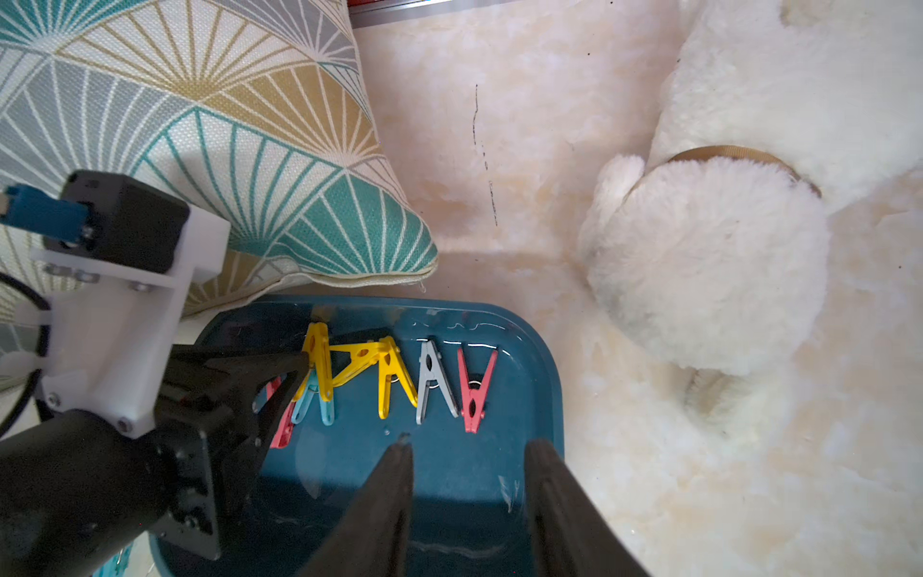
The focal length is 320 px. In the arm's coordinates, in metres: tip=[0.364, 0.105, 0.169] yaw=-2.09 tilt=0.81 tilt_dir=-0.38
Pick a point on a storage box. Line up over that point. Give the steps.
Storage box: at (344, 464)
Going straight down, the gripper lands at: (495, 431)
Offset right in the picture ≈ -0.116 m
Offset up in the picture ≈ -0.023 m
Picture right, in the arm's axes = (cos(yaw), sin(yaw)) = (cos(-2.09), sin(-2.09)) = (-0.496, -0.868)
Picture up, in the arm's axes = (-sin(yaw), cos(yaw)) = (0.868, -0.496)
Move = offset right · picture right + offset up · picture up = -0.116 · (-0.496, -0.868) + (-0.023) · (0.868, -0.496) = (0.038, 0.112) m
Target = tip + move = (0.364, 0.105) + (0.038, 0.112) = (0.402, 0.217) m
Length of the move = √(0.038² + 0.112²) = 0.118 m
Lined up already (within 0.02 m)? 0.118 ≥ 0.02, so no
